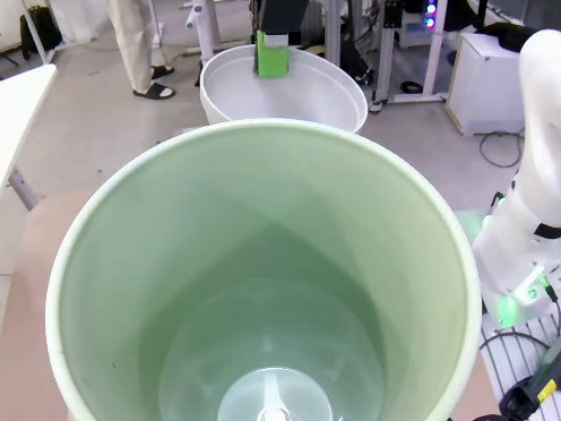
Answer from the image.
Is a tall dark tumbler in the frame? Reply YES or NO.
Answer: NO
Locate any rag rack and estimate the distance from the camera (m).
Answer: This photo doesn't show any rag rack.
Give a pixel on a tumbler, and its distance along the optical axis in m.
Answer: 266,320, 0.16 m
